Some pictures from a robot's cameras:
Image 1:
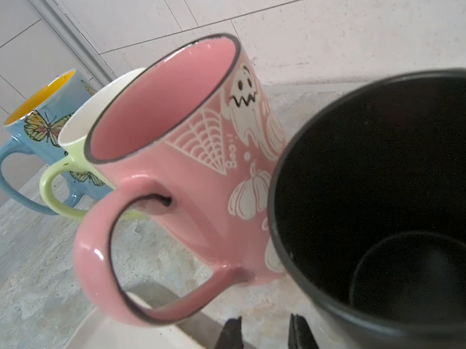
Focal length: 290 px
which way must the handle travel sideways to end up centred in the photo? right
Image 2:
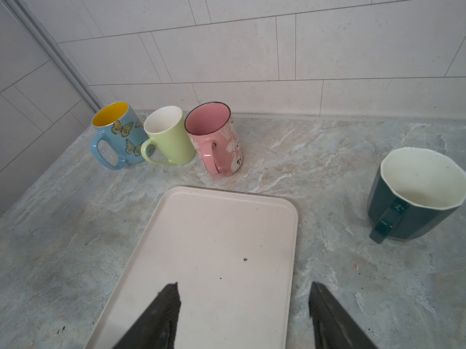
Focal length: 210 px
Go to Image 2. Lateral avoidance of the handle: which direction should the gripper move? left
